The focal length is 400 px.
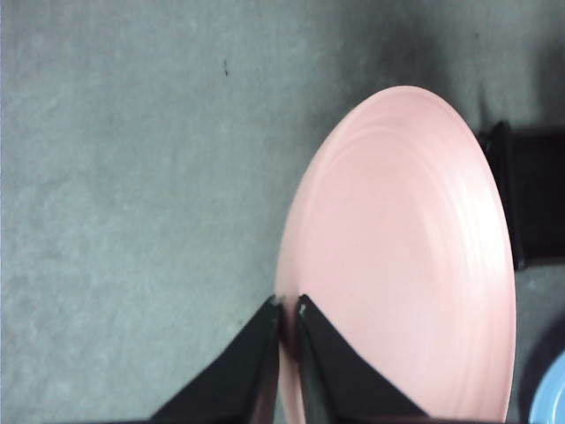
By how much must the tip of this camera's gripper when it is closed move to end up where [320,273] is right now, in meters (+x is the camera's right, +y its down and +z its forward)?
(0.011, -0.006, 0.032)

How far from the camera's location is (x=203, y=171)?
15.58 inches

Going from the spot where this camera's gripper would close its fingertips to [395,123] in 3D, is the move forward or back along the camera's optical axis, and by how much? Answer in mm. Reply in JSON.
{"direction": "forward", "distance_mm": 58}

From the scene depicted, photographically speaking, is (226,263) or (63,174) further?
(63,174)

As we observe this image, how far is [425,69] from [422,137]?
202mm

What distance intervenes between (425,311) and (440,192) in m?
0.063

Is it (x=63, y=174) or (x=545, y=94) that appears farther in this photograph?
(x=63, y=174)

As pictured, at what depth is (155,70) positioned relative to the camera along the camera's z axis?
411mm

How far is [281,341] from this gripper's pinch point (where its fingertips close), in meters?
0.014

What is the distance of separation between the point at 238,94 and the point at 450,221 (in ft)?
0.825

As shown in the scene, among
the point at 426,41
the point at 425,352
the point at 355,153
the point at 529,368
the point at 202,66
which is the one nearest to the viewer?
the point at 355,153

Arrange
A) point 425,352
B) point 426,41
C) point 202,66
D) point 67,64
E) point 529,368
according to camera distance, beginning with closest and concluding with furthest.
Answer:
point 425,352 < point 529,368 < point 426,41 < point 202,66 < point 67,64

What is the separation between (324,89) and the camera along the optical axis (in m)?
0.380

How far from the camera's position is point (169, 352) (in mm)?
390

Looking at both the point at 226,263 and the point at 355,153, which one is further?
the point at 226,263

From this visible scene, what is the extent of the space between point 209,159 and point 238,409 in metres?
0.344

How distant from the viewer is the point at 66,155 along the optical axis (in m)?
0.422

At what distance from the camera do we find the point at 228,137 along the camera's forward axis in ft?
1.292

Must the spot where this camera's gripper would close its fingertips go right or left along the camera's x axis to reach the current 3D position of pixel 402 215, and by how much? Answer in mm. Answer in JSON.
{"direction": "right", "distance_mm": 54}

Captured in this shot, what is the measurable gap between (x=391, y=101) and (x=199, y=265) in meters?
0.274

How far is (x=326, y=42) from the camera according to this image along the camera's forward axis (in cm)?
38.3

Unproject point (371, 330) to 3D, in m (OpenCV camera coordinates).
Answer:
(0.035, 0.050, 0.171)

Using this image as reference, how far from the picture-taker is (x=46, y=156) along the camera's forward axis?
42.6 cm

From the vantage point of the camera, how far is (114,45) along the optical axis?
1.382 ft

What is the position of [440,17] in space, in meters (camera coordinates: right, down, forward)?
(0.137, -0.178, 0.367)

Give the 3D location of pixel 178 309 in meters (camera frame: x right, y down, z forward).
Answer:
(-0.108, 0.095, 0.392)

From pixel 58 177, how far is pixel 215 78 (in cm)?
19.6
